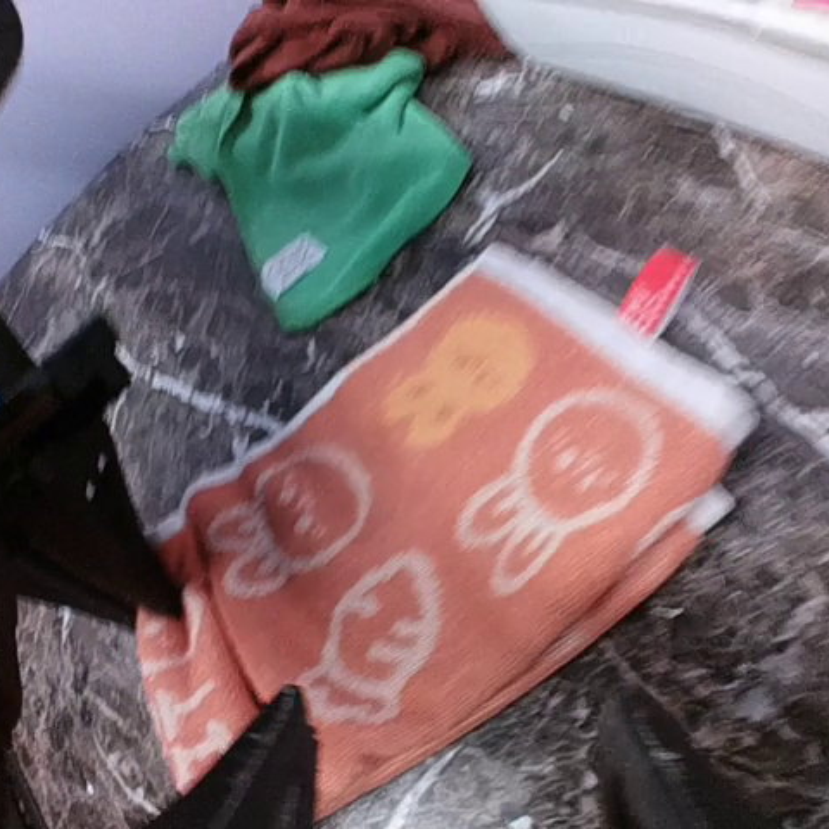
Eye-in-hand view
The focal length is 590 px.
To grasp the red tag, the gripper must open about 1.6 cm.
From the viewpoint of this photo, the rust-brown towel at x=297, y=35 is 32.4 cm away.
